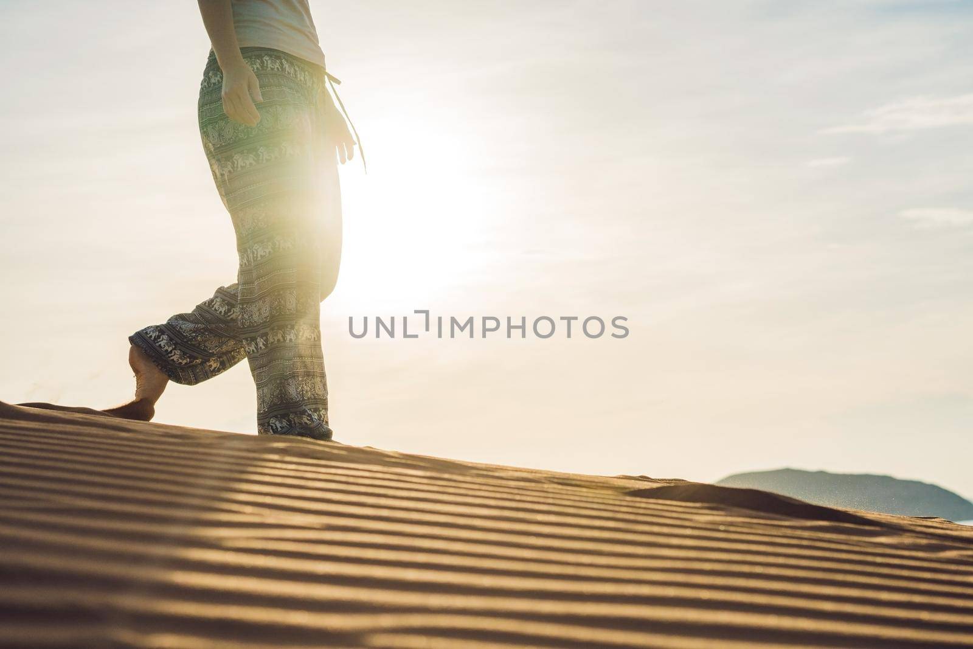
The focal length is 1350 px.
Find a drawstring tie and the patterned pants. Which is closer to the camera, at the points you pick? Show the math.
Drawstring tie: at (345, 112), depth ≈ 357.3 cm
Patterned pants: at (269, 249), depth ≈ 323.4 cm
Depths: 323.4 < 357.3
Closer: patterned pants
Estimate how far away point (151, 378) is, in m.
3.46
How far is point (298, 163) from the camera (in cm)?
325.1
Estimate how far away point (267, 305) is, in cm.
324.1
